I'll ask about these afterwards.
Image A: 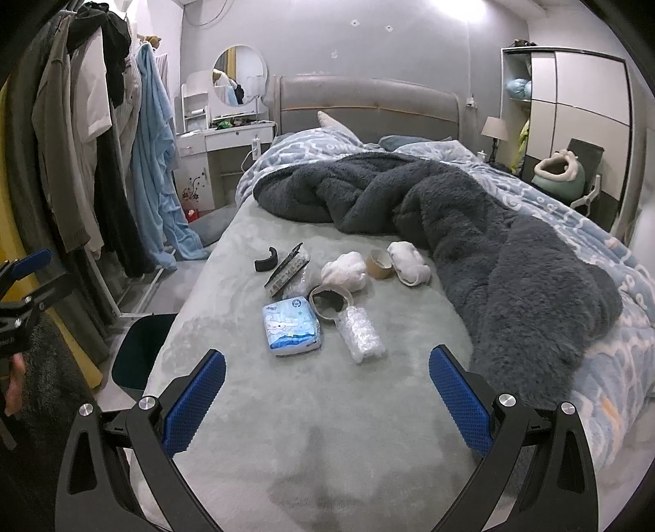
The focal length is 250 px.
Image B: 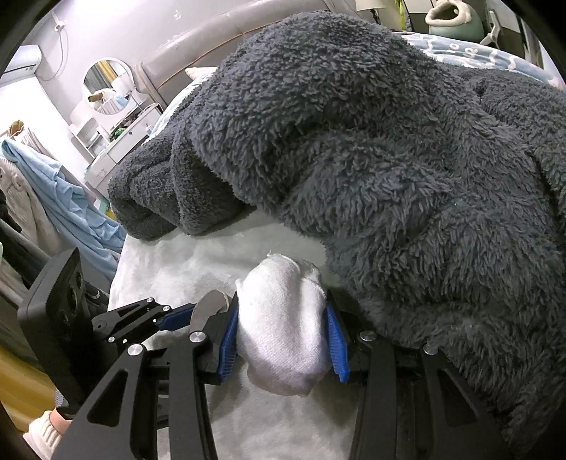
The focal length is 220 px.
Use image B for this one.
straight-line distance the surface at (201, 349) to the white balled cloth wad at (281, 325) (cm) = 3.7
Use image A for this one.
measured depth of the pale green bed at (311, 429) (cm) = 18.9
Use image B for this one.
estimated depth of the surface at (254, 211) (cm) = 25.2
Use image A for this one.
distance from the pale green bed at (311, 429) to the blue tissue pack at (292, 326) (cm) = 11.8
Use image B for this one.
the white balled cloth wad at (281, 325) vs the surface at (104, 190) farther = surface at (104, 190)
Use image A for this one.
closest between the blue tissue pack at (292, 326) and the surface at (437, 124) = blue tissue pack at (292, 326)
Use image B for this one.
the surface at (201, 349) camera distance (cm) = 6.9
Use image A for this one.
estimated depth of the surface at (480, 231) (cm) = 33.7
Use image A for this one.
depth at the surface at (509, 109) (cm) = 160.9
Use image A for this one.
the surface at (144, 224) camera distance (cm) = 99.1
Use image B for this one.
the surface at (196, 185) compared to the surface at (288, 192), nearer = surface at (288, 192)
